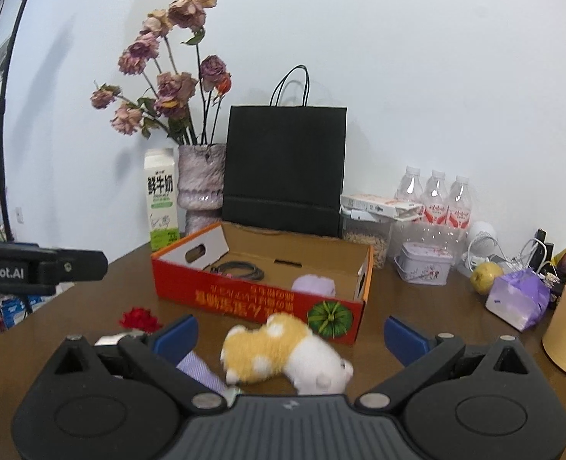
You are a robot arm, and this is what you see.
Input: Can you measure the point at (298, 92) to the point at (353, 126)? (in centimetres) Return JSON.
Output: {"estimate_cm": 15.3}
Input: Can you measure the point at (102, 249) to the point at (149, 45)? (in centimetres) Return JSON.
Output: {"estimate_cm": 77.4}
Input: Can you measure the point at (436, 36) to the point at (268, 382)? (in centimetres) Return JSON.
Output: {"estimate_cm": 76.6}
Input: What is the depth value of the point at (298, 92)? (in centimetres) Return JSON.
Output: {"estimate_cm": 62.1}
